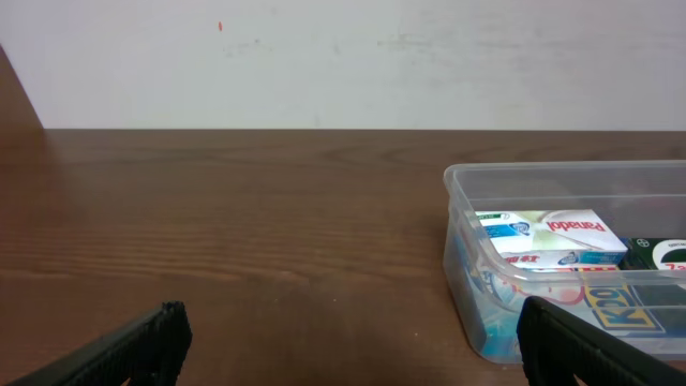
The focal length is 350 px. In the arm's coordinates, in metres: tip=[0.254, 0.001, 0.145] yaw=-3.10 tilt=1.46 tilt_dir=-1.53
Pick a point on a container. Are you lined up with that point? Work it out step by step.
Container: at (629, 301)
Spot straight below the gripper: below the image
Offset right in the image ≈ 0.176 m
Offset up in the image ≈ 0.080 m
Image right, in the arm's axes = (cos(yaw), sin(yaw)) = (cos(-3.10), sin(-3.10)) = (-0.999, -0.042)
Image up, in the arm's axes = (-sin(yaw), cos(yaw)) = (0.042, -0.999)
Move = offset right * image right + offset up * image up = 0.176 * (-0.999, -0.042) + 0.080 * (0.042, -0.999) = (-0.172, -0.087) m
New position = tip + move = (0.254, 0.001) + (-0.172, -0.087) = (0.082, -0.086) m
Length of the move = sqrt((-0.172)^2 + (-0.087)^2) = 0.193 m
Lined up (within 0.02 m)? 0.193 >= 0.02, so no
